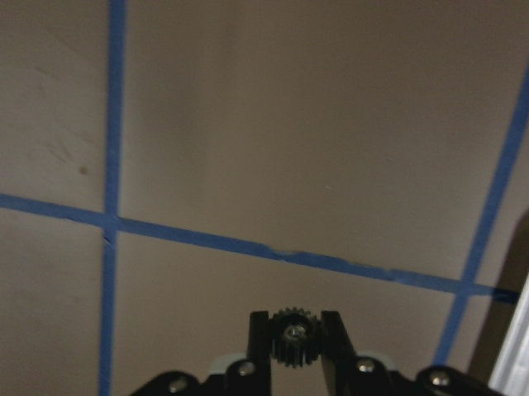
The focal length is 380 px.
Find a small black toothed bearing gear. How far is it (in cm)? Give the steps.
Pixel: (294, 327)
Opposite edges: (294, 307), (296, 366)
Span in the image = √((296 - 294)² + (366 - 307)²) = 59 px
Physical span ≈ 2.2 cm
Depth = focal length · physical span / span in the image = 380 · 2.2 / 59 = 14.2 cm
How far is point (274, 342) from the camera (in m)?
0.15
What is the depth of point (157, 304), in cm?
27.8
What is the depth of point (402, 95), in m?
0.23
